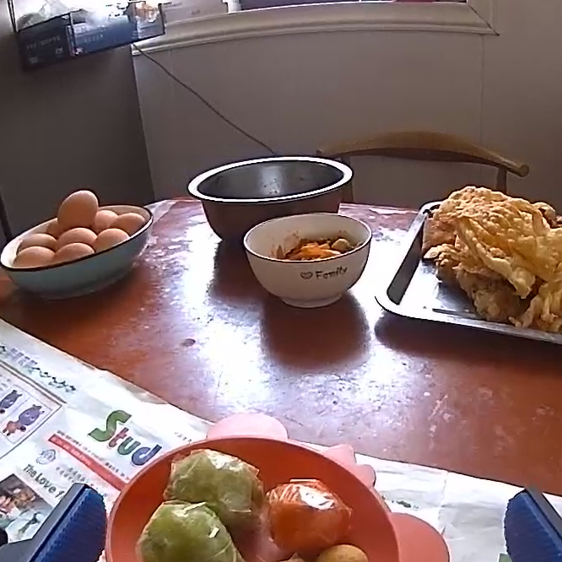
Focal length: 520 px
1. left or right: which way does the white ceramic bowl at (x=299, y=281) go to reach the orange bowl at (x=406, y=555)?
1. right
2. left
1.
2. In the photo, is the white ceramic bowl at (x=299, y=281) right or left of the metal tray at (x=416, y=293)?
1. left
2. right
1.
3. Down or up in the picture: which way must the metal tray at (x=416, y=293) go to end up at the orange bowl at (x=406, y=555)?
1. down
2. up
1.
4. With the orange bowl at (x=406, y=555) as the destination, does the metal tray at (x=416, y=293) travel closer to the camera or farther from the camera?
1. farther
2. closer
2.
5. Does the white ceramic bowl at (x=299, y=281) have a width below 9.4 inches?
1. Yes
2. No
1.
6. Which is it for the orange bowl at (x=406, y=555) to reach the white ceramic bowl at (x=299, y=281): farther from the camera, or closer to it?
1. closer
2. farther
2.
